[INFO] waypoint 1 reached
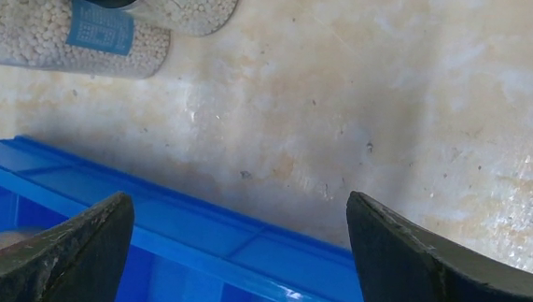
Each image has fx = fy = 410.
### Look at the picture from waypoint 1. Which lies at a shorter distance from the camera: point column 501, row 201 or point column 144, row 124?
point column 501, row 201

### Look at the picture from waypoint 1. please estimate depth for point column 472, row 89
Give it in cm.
22.7

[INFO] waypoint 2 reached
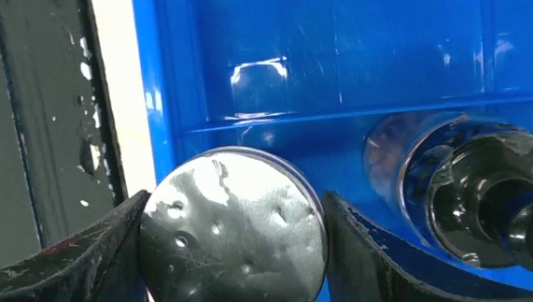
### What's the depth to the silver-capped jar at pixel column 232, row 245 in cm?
11.5

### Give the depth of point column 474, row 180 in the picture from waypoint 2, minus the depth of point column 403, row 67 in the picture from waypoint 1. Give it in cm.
-9.2

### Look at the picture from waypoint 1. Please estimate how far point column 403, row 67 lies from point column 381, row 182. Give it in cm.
7.0

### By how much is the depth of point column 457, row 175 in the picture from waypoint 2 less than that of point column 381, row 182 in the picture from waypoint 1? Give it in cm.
9.8

